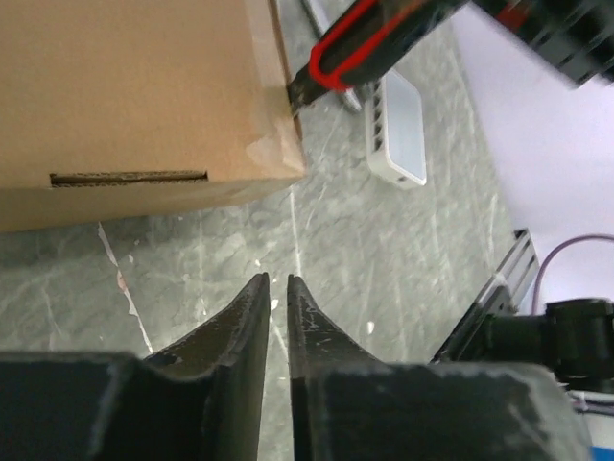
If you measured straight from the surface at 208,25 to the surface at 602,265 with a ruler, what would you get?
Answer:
71.3 cm or so.
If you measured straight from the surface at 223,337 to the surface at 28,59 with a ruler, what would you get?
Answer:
10.9 cm or so.
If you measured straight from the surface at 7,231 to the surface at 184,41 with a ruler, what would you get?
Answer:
10.7 cm or so.
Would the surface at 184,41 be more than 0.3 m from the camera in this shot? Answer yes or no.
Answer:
no
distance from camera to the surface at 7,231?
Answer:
About 16.6 cm from the camera.
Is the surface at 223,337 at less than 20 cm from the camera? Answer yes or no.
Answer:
yes
